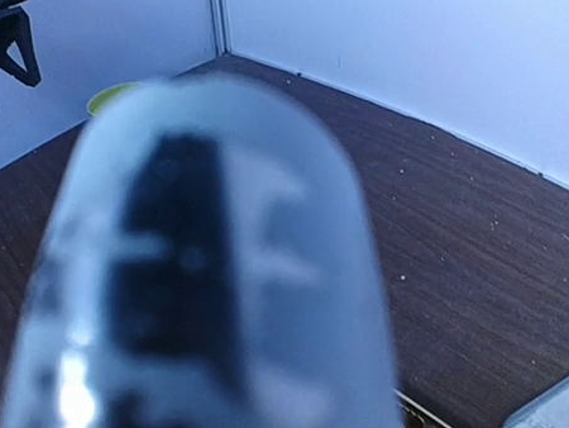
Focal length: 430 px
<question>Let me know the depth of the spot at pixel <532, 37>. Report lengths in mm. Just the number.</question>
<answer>471</answer>
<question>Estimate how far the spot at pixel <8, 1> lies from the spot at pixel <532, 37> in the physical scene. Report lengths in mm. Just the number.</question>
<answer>607</answer>
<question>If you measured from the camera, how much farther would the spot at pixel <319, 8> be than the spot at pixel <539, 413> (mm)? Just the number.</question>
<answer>386</answer>
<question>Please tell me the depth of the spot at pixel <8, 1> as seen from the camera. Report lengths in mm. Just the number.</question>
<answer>299</answer>
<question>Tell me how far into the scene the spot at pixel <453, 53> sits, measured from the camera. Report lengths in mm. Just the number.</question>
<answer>570</answer>
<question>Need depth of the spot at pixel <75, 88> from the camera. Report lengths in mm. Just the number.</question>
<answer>699</answer>
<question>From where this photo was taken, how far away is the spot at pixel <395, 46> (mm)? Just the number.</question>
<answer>631</answer>
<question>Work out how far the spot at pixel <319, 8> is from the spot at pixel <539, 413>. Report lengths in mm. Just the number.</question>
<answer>676</answer>
